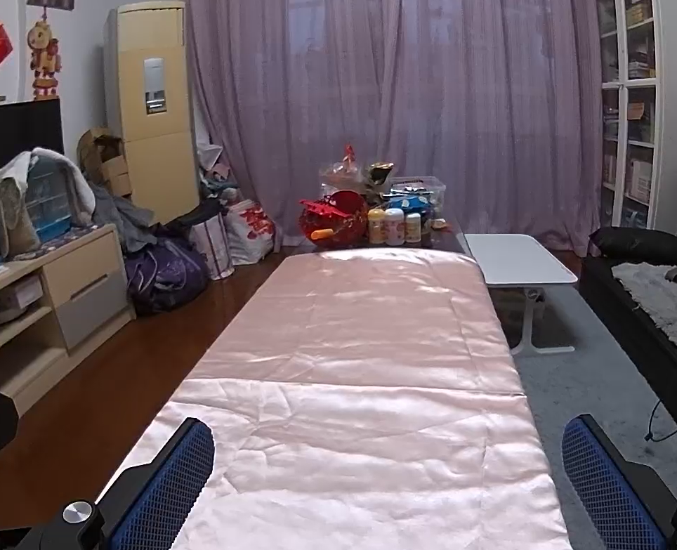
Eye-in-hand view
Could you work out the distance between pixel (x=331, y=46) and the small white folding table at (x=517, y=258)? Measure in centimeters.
Around 169.9 centimeters.
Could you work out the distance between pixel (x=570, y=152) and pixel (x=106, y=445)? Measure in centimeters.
Around 266.3 centimeters.
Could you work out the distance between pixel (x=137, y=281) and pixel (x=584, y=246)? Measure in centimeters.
Around 247.7 centimeters.
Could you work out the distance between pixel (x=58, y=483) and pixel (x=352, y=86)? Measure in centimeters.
Around 238.4 centimeters.
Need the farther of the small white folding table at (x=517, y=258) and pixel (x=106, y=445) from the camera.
The small white folding table at (x=517, y=258).
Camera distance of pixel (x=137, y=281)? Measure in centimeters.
Around 189.9 centimeters.
